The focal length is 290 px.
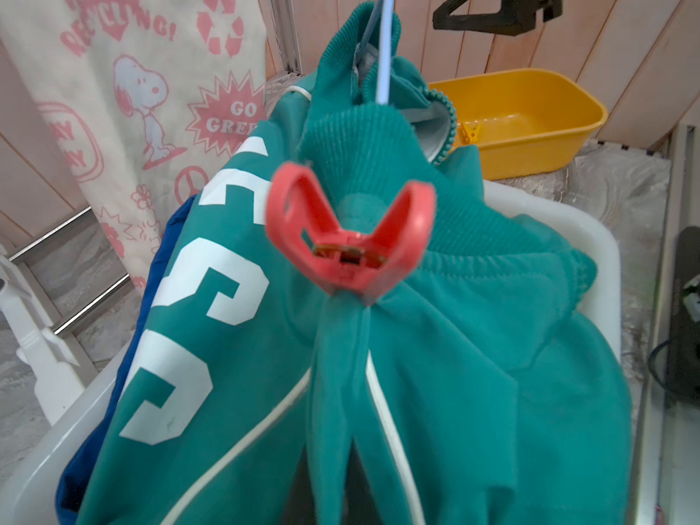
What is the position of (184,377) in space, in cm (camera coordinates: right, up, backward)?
(-7.6, -4.9, -12.8)

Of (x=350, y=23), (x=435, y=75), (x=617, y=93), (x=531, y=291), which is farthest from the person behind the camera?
(x=435, y=75)

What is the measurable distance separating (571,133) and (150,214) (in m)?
0.432

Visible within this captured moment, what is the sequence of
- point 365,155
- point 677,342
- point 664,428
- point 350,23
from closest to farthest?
point 365,155, point 350,23, point 664,428, point 677,342

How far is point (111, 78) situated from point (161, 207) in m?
0.071

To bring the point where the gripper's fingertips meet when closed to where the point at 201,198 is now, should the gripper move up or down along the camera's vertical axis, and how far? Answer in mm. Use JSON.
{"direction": "up", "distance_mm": 86}

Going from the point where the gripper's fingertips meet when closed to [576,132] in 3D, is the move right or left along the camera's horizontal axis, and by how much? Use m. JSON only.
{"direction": "right", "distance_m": 0.264}

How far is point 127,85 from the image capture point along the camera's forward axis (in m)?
0.146

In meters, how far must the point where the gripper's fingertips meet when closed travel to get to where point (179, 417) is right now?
0.077

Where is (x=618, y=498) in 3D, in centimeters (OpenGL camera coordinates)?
(9.2, -7.6, -10.6)

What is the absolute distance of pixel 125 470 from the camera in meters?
0.113

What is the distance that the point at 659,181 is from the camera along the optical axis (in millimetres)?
395

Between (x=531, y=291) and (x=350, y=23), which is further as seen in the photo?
(x=350, y=23)

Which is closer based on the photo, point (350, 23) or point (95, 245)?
point (350, 23)

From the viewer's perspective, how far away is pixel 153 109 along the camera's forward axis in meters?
0.163

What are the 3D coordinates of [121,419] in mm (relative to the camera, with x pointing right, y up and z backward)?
(-96, -61, -115)

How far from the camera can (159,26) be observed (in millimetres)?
145

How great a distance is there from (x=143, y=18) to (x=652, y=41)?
596mm

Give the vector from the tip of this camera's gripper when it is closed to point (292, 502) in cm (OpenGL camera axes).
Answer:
(-0.6, 0.3, 3.1)

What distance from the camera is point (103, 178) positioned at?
153 millimetres

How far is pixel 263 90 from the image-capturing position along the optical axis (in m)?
0.207

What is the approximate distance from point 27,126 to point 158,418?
20.44 inches

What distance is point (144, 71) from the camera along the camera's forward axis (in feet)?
0.495

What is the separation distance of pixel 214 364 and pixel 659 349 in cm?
36.1

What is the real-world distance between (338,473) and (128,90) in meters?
0.191

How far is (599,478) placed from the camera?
107mm

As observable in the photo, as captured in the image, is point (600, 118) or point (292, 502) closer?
point (292, 502)
